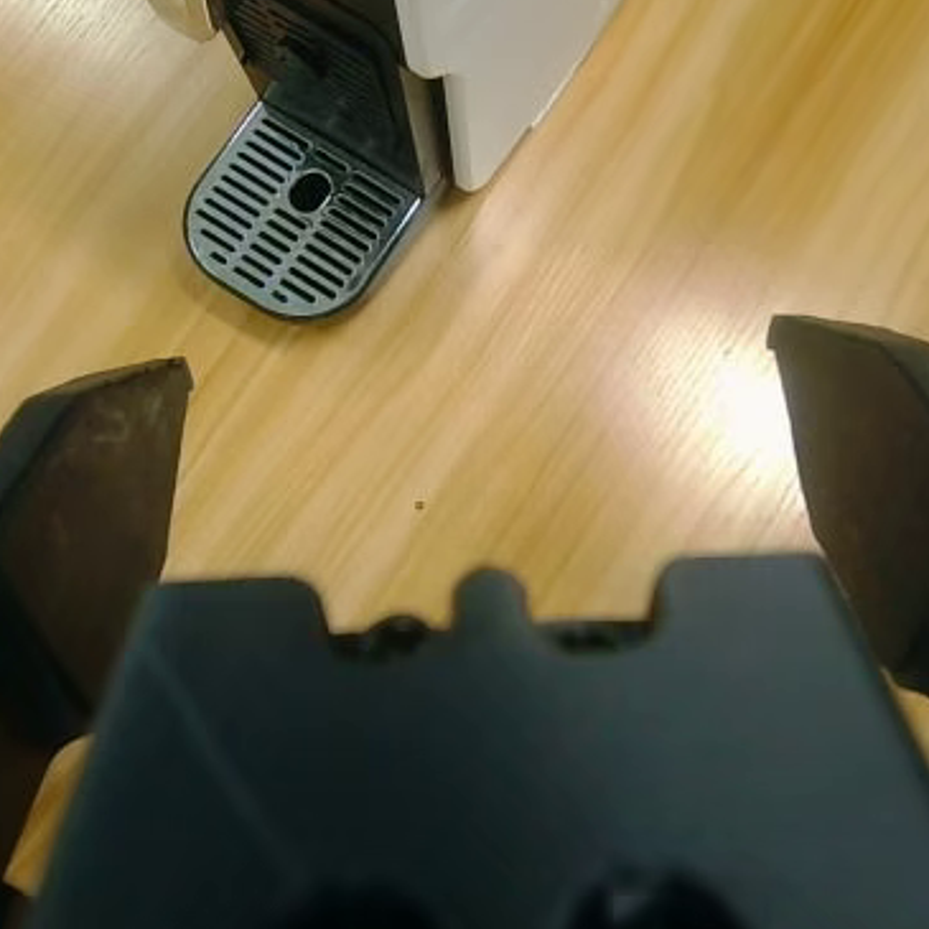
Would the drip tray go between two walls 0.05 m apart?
no
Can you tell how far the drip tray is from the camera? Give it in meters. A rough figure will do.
0.31 m
